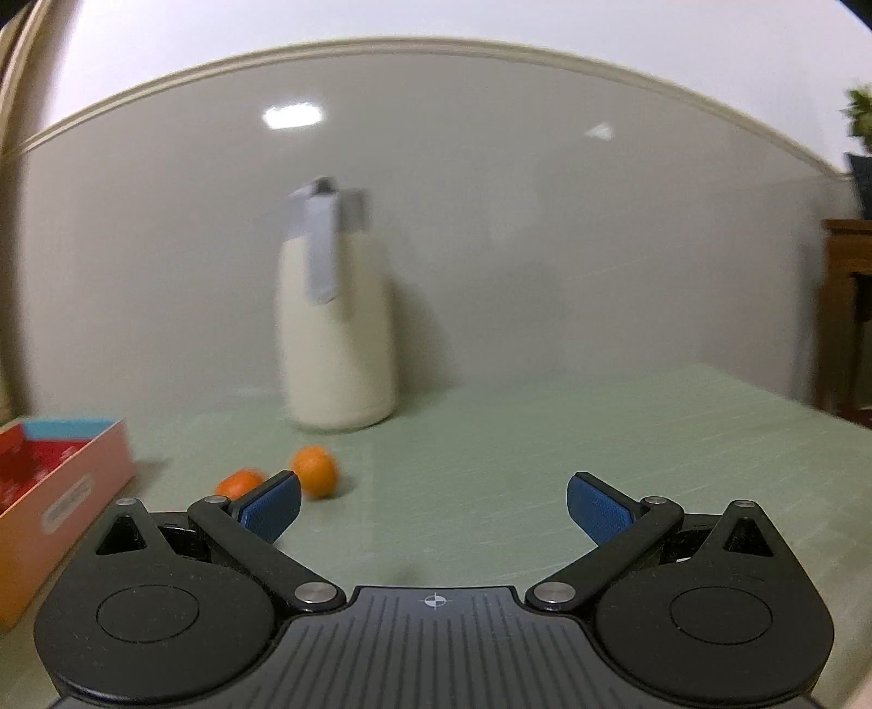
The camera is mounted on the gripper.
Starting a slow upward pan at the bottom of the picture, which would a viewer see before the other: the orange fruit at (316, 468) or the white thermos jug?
the orange fruit
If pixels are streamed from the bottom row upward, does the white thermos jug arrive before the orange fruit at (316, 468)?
no
